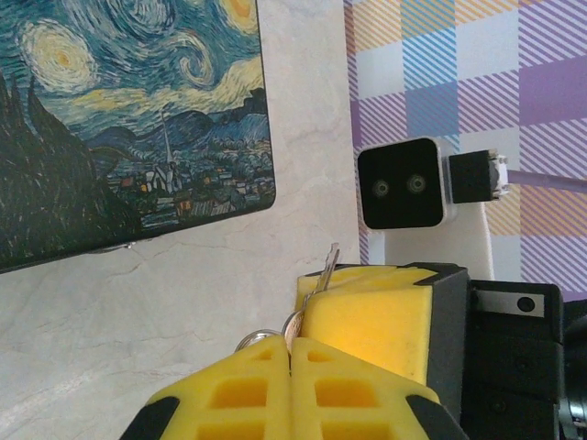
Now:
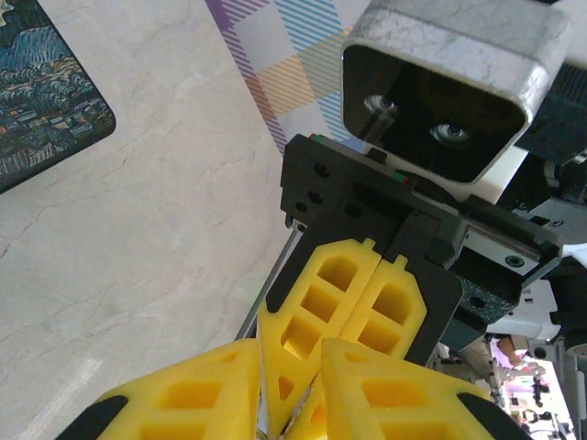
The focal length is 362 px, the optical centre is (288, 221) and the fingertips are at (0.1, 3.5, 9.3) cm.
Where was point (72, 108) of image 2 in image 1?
[253, 179]
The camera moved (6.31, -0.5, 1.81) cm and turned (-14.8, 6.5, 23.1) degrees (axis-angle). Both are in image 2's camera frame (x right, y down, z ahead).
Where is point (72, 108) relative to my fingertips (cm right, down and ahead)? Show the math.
Match in image 1: (253, 179)
Lens distortion: small
Without the rotation = (253, 179) rotated by (14.8, -6.5, -23.1) degrees = (174, 107)
Parallax in x = 174 - 72 = 102 px
Pixels from centre = 174 - 288 = -114 px
Depth = (focal length * move right - pixels from centre * move ahead) / parallax = (362 * 6.31 - (-114) * 1.81) / 102 = (2284.22 - (-206.34)) / 102 = 2490.56 / 102 = 24.4 cm
Right of the camera: about -14.7 cm
Down from the camera: about -7.7 cm
Offset = (right, down, depth) - fingertips = (-14.7, -7.7, 24.4) - (0.1, 3.5, 9.3) = (-14.8, -11.2, 15.1) cm
Between the fingers? no
